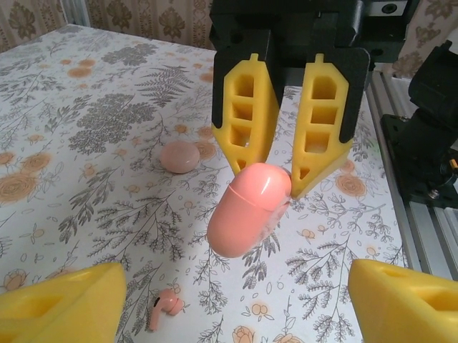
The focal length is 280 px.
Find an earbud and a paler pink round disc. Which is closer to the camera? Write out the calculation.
Earbud: at (167, 303), depth ≈ 22.4 cm
Paler pink round disc: at (180, 156), depth ≈ 34.2 cm
Depths: 22.4 < 34.2
Answer: earbud
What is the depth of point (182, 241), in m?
0.279
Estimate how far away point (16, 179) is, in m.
0.315
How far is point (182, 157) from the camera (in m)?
0.341
